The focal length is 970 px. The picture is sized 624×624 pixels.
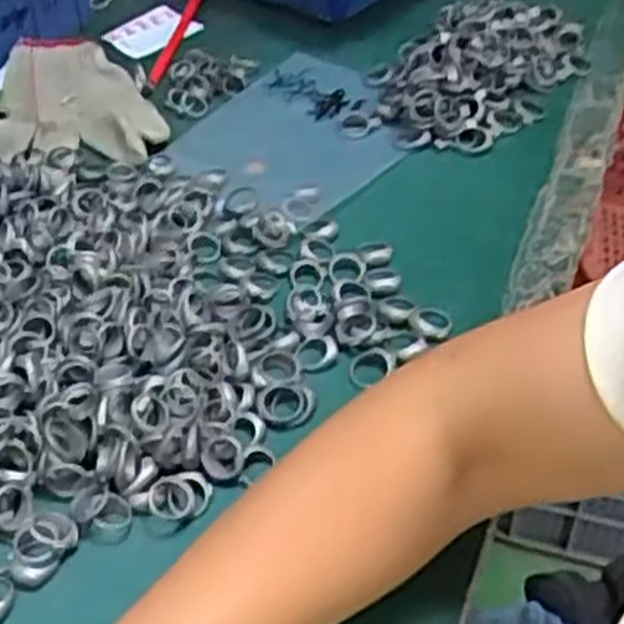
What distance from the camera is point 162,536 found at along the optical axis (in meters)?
0.459

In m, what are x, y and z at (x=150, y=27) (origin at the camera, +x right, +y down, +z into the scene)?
(-0.145, -0.258, 0.853)

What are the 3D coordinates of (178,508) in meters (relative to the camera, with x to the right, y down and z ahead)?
(-0.064, 0.094, 0.467)

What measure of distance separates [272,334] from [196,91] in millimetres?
277

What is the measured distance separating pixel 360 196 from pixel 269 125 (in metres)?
0.112

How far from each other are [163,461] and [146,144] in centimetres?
28.5

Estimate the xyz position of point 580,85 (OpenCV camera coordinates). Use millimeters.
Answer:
(202, -172, 745)

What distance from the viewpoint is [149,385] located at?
50.7 centimetres

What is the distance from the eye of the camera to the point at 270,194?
0.639 meters

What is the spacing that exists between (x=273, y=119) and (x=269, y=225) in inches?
5.54

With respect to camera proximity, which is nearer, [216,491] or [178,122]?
[216,491]

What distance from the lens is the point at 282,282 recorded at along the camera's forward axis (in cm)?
58.0

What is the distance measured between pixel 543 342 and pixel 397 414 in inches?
2.51

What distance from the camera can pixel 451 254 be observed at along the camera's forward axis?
1.985 ft

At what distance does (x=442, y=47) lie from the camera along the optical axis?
2.399 feet

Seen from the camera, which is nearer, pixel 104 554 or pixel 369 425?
pixel 369 425

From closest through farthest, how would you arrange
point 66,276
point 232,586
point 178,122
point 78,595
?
point 232,586 < point 78,595 < point 66,276 < point 178,122

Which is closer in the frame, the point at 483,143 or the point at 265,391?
the point at 265,391

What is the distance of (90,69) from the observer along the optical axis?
2.568ft

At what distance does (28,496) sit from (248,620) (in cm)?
15.6

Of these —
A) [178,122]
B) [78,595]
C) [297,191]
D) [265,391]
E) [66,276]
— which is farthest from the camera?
[178,122]

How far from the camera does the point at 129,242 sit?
0.601 m

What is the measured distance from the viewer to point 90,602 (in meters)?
0.431
